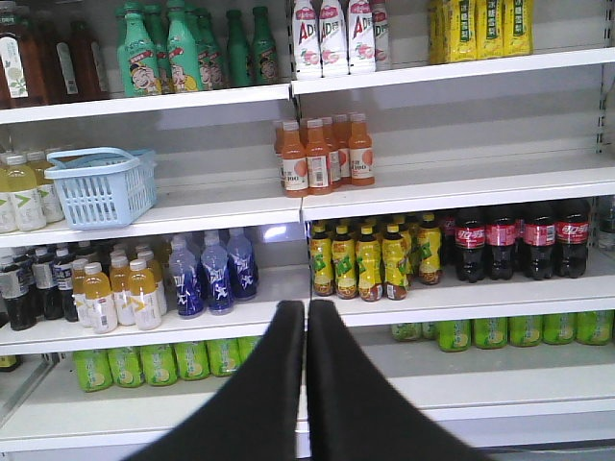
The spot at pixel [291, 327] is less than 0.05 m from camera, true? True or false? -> False
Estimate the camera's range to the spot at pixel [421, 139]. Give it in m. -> Approximately 1.23 m.
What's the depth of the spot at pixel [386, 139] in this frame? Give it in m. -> Maybe 1.23 m.
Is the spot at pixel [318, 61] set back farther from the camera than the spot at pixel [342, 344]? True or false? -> True
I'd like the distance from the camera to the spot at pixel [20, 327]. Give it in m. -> About 1.33 m from the camera.
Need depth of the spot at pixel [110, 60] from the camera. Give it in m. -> 1.39 m from the camera.
